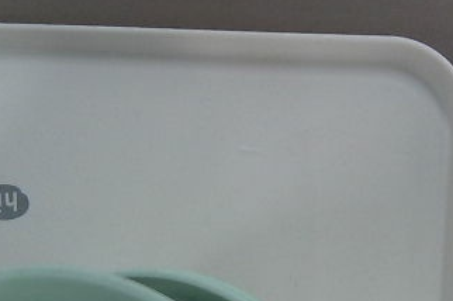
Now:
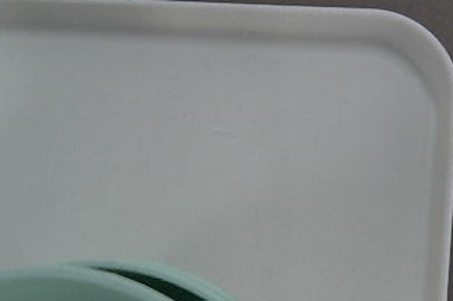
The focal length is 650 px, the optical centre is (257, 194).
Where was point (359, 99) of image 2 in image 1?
[378, 119]
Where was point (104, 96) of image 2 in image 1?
[140, 118]
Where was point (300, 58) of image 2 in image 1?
[322, 81]
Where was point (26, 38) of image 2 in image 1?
[66, 65]
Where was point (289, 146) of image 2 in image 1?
[312, 164]
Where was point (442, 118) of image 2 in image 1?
out of view
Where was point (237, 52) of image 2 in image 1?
[263, 76]
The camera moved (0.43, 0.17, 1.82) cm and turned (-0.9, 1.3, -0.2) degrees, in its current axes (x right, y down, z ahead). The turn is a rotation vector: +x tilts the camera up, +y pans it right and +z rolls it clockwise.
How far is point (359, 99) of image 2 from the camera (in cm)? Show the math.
In image 1: (378, 119)
Lens distortion: small
With the camera's turn undone = (378, 119) rotated by (0.9, -1.3, 0.2) degrees = (363, 109)
Shift in y = 109 − 99 = 10 px
Pixels from centre = 109 − 194 = -85 px
Depth = (focal length × move down − pixels from centre × move ahead) / shift = (650 × 0.17 − (-85) × 1.82) / 10 = (110.5 − (-154.7)) / 10 = 265.2 / 10 = 26.5 cm
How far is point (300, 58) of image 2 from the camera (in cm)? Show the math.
In image 1: (322, 81)
Lens distortion: small
With the camera's turn undone = (322, 81) rotated by (0.9, -1.3, 0.2) degrees = (308, 71)
Shift in y = 71 − 58 = 13 px
Pixels from centre = 71 − 194 = -123 px
Depth = (focal length × move down − pixels from centre × move ahead) / shift = (650 × 0.17 − (-123) × 1.82) / 13 = (110.5 − (-223.86)) / 13 = 334.36 / 13 = 25.7 cm
